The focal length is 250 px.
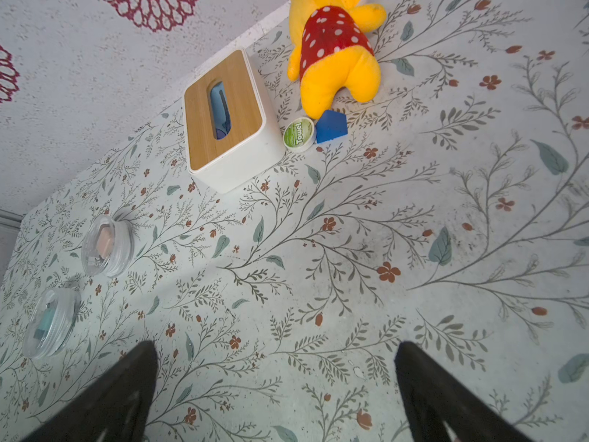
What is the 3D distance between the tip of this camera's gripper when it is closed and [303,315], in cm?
17.3

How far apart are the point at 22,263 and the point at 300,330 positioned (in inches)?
29.08

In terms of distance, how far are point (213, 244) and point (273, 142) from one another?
6.11 inches

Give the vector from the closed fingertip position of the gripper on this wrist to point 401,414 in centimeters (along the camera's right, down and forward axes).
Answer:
(9.1, 9.5, 11.1)

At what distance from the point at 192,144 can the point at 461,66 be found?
34.3 centimetres

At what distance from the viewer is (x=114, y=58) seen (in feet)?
1.484

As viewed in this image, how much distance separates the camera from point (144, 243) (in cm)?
40.3

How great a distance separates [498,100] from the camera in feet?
0.862

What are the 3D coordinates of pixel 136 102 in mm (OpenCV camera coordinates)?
(-361, -250, 529)

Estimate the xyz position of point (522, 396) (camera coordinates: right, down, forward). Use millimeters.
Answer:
(159, 114, 187)

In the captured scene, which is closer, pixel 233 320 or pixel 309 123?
pixel 233 320

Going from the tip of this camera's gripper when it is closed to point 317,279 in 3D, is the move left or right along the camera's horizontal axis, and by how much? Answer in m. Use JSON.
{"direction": "right", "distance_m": 0.030}

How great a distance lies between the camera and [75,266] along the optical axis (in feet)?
1.526

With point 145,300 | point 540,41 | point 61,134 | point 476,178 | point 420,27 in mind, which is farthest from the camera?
point 61,134

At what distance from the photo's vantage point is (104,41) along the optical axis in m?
0.426

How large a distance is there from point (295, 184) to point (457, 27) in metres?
0.263

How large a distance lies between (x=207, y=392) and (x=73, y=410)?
25.6 centimetres

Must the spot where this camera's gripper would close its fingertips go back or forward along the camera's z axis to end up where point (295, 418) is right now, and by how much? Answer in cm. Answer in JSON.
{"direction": "forward", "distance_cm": 13.8}

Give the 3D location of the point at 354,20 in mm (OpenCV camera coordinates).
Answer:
(72, -231, 306)

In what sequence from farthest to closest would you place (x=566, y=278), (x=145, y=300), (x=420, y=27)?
(x=145, y=300), (x=420, y=27), (x=566, y=278)

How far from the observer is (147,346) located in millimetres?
88

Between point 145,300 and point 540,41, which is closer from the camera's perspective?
point 540,41

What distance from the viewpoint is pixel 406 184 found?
0.878ft

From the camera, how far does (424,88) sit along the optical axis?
29.8 centimetres

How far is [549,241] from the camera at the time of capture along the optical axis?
8.27 inches

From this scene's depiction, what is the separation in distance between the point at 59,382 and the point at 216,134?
17.69 inches

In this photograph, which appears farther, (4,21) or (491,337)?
(4,21)
